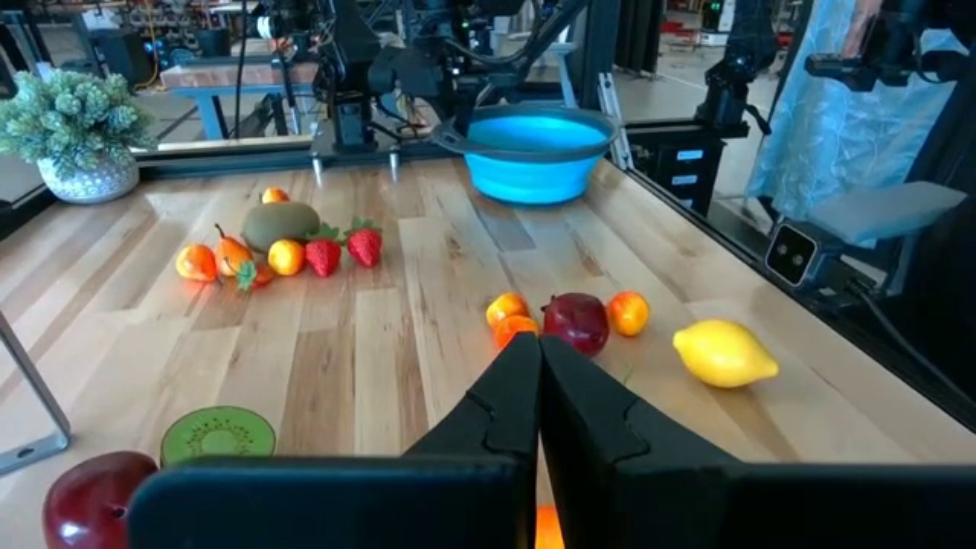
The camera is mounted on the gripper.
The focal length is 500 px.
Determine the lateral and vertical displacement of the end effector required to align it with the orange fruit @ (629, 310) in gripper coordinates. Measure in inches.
To line the gripper up with the orange fruit @ (629, 310) in its own frame, it should move 3.6 inches to the right and 3.7 inches down.
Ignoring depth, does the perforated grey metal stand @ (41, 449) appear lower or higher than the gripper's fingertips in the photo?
In the photo, the perforated grey metal stand @ (41, 449) appears lower than the gripper's fingertips.
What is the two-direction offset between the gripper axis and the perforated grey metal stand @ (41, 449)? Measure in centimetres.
You'd move 27.4 centimetres to the left and 13.6 centimetres down.
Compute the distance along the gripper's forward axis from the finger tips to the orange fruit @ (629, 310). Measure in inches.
That'd be 9.6 inches.
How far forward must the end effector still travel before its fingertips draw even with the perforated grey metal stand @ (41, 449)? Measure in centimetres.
13.7 centimetres ahead.
